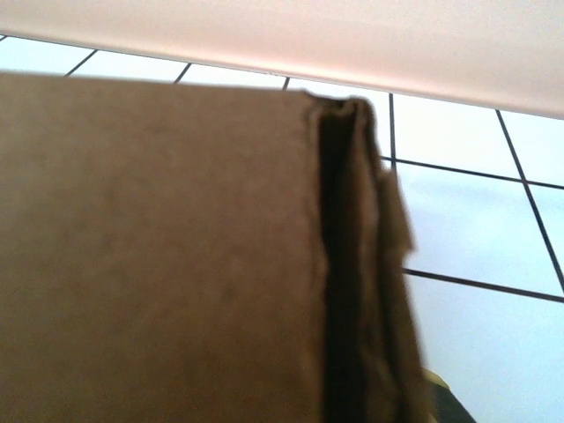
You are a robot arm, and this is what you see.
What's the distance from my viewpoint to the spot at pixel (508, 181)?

about 26.0 cm

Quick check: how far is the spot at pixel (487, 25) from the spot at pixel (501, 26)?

about 1.2 cm

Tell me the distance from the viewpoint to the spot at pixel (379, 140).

about 28.3 cm

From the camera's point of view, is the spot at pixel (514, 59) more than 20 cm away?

yes

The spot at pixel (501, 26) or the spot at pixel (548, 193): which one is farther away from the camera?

the spot at pixel (501, 26)

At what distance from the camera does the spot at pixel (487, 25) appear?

about 30.9 cm

